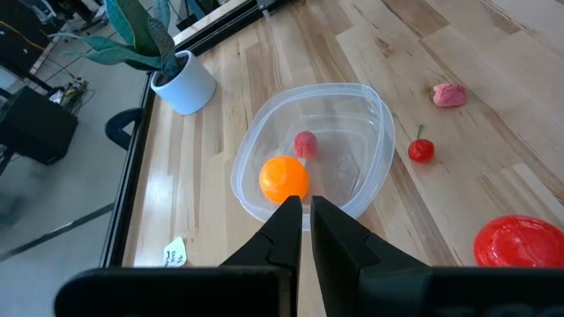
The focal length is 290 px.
Of the two objects the orange ball located at column 283, row 177 and the container located at column 339, row 110, which is at the smaller distance from the gripper's fingertips? The orange ball.
To move the container located at column 339, row 110 onto the spot where the red fruit located at column 306, row 148 is, which way and how far in camera left/right, up/down and forward/back? [cm] Round it. 4 centimeters to the left, 5 centimeters down, 2 centimeters back.
